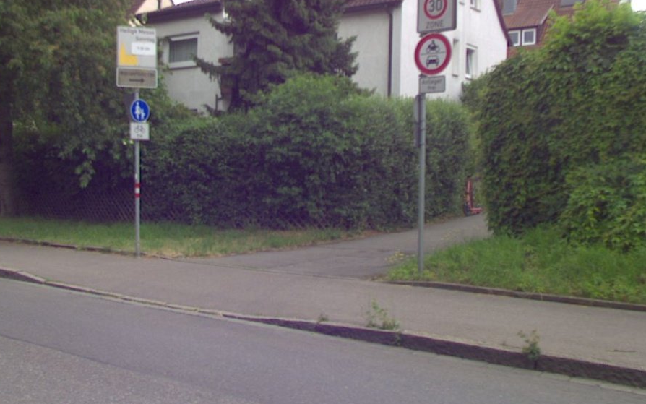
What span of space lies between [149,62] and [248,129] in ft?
11.6

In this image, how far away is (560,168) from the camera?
1194cm

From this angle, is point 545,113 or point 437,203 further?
point 437,203

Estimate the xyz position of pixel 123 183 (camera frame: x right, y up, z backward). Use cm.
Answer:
(-530, 48, -1873)

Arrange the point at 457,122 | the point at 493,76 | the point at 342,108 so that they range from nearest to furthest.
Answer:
the point at 493,76
the point at 342,108
the point at 457,122

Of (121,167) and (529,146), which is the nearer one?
(529,146)

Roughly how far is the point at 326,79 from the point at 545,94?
8.25 metres

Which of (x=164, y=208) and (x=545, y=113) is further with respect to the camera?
(x=164, y=208)

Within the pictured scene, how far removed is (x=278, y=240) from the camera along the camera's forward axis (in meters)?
15.1

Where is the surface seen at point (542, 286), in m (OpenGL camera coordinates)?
(2.64, -0.99, -9.12)

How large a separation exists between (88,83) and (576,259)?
1184cm

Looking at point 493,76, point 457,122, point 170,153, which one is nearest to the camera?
point 493,76

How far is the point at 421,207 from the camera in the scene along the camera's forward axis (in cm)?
1952

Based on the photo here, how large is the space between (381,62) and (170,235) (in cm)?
1250

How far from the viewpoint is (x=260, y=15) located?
1743 cm

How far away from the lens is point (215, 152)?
651 inches

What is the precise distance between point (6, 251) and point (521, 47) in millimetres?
10696

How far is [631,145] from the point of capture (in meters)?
10.9

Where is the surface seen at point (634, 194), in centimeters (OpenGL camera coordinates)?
(414, 11, -1013)

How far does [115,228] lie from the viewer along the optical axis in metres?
17.0

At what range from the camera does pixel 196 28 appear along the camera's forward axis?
26.5 m

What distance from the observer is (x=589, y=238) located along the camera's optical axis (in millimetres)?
10227

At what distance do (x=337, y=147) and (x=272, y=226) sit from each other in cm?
256
